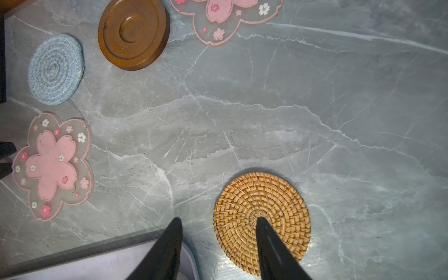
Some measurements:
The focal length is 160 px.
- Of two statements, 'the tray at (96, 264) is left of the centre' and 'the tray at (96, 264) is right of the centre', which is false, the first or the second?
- The second.
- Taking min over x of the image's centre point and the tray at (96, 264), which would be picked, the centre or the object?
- The object.
